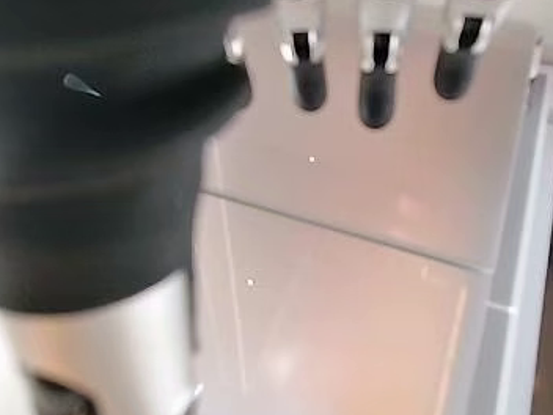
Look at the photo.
Of the pair pixel [459, 44] and pixel [134, 139], the one farther out is pixel [459, 44].
Of the pair pixel [126, 367] and pixel [222, 10], the one farther out is pixel [126, 367].
Judging by eye, pixel [24, 224] is 7.0 centimetres from the camera.
Relative to the camera, pixel [66, 222] sits at a depth of 7.0 centimetres.
From the lens, pixel [195, 82] is about 7.0 centimetres away.
The real-world distance between pixel [459, 44] and pixel [66, 222] is approximately 14.9 centimetres.
